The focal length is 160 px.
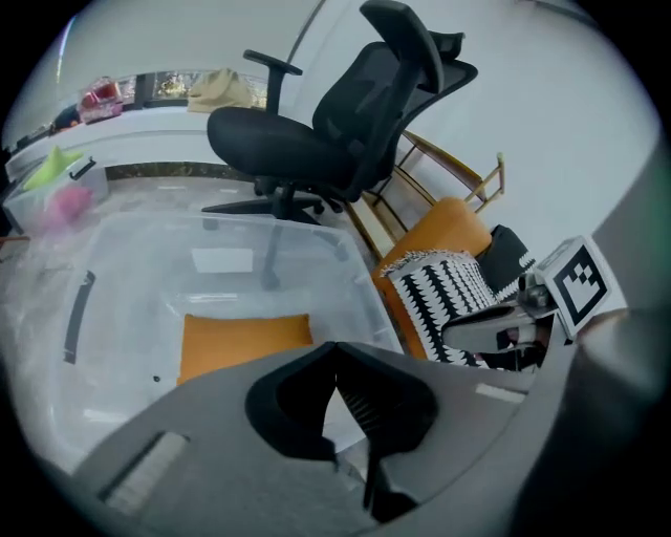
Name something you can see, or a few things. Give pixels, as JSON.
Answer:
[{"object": "black-and-white patterned pillow", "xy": [445, 290]}, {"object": "black office chair", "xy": [346, 114]}, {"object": "clear storage bin", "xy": [135, 273]}, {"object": "orange pillow", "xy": [246, 341]}]

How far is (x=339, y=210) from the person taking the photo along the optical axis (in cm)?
60.8

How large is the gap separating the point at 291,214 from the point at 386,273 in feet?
1.485

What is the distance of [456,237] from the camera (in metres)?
0.420

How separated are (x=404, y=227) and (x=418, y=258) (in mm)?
767

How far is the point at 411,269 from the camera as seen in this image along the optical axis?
433mm

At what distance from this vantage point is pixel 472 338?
4.73 inches

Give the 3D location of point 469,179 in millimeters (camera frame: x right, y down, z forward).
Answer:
(637, -417, 560)

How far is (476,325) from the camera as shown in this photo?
119mm

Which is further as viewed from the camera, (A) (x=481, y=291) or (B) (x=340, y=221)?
(B) (x=340, y=221)

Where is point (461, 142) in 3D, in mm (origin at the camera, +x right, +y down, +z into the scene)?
(817, -809, 690)

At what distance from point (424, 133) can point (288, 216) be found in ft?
3.640

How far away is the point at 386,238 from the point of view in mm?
973

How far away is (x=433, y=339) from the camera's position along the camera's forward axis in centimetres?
35.8

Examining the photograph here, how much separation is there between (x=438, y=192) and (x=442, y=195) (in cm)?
3.8

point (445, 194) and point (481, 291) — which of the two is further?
point (445, 194)

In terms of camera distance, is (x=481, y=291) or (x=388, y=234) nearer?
(x=481, y=291)

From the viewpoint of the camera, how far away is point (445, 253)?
43.8 cm
